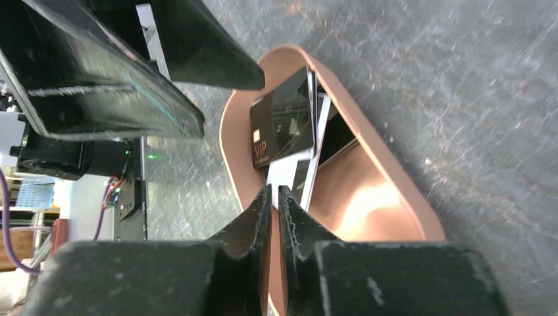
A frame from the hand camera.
**Question:** the surface at [480, 120] further than 6.8cm from cam
**Answer:** yes

**Question:** For this image, determine the depth of the surface at [98, 219]. Report lengths in cm. No need to be exact. Number only.
**Answer:** 57

**Question:** What's the camera's distance to the surface at [420, 170], in cm? No need to be exact. Number only.
**Answer:** 16

**Question:** camera to the surface at [31, 183] distance pls
Report lengths in cm. No need to be exact. Number only.
**Answer:** 298

**Question:** Could you estimate how much farther the surface at [28, 165] is from the camera than the surface at [28, 41], in cm? No need to be exact. Number only.
**Answer:** 25

**Question:** How far away does the surface at [41, 216] sit from the point where this was shot, in cm? No need to be exact. Number only.
**Answer:** 298

